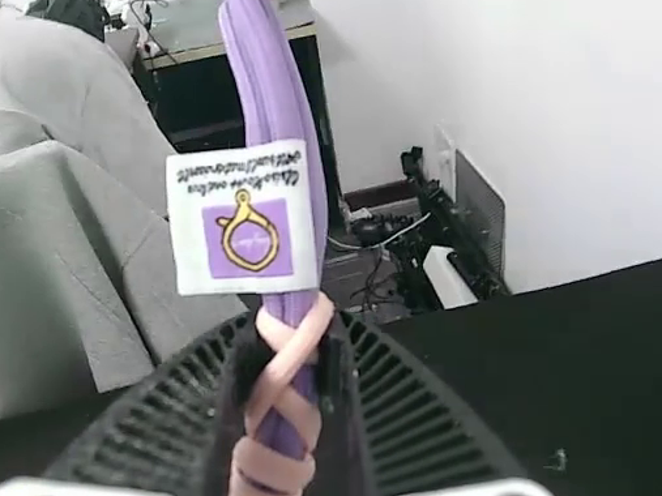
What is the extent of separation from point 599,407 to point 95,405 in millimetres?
459

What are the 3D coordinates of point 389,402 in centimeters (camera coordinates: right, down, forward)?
(1.0, 2.7, 10.4)

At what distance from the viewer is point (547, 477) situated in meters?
0.432

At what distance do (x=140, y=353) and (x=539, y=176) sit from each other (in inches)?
27.10

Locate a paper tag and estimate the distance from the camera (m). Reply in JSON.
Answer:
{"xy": [244, 225], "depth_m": 0.125}

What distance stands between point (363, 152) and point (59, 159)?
129.8cm

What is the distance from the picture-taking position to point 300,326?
0.128 m

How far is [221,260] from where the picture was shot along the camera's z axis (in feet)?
0.418

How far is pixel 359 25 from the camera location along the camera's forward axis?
1556 mm

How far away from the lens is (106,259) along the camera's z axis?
0.616 m

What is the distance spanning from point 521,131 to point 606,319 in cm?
54.4

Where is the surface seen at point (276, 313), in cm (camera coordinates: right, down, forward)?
(-1.2, 1.4, 12.8)

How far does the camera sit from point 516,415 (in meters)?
0.471

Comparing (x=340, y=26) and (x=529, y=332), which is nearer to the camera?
(x=529, y=332)

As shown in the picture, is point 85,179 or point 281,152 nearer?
point 281,152

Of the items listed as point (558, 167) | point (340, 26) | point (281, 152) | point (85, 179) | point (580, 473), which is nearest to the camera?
point (281, 152)

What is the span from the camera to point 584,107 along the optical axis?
30.78 inches

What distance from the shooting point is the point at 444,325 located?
0.553 metres
